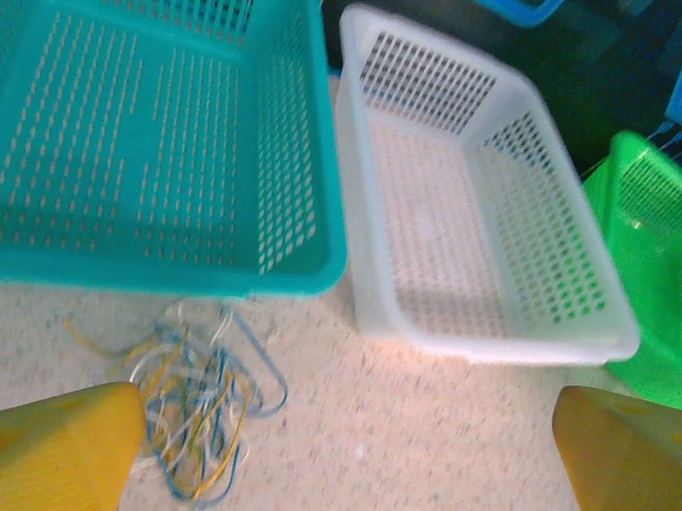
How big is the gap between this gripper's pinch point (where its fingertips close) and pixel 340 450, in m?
0.242

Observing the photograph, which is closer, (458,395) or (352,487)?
(352,487)

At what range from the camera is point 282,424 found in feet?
0.979

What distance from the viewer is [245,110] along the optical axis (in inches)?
15.87

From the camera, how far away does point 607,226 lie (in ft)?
1.458

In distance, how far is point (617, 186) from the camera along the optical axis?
48.6cm

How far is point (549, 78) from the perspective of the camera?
538 millimetres

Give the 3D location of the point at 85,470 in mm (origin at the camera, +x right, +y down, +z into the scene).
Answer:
(-47, 40, 75)

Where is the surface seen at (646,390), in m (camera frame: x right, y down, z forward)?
(0.340, 0.151, 0.457)

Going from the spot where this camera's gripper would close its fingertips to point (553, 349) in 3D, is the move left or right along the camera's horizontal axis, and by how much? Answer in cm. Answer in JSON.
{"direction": "right", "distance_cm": 15.4}

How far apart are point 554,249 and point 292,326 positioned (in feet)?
0.928

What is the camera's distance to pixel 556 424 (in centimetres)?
9.2

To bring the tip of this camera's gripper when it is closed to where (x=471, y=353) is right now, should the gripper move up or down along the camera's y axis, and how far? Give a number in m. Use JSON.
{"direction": "down", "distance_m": 0.030}

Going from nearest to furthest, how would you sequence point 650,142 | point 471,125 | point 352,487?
1. point 352,487
2. point 471,125
3. point 650,142

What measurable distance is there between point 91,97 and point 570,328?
18.86 inches

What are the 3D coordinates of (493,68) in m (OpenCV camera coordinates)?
(0.178, -0.217, 0.479)

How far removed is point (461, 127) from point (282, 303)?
34.8 centimetres

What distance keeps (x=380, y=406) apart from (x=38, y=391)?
0.237 m

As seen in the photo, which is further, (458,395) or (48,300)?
(458,395)

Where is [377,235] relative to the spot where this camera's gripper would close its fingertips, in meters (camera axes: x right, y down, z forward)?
(0.023, -0.047, 0.185)

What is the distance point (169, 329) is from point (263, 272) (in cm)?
7.8

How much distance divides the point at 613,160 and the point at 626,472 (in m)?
0.573

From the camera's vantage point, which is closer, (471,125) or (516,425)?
(516,425)

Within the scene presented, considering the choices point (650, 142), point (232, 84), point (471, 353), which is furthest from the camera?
point (650, 142)

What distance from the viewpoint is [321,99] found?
0.315 metres

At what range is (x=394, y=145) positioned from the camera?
0.489 m

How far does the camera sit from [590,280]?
0.392m
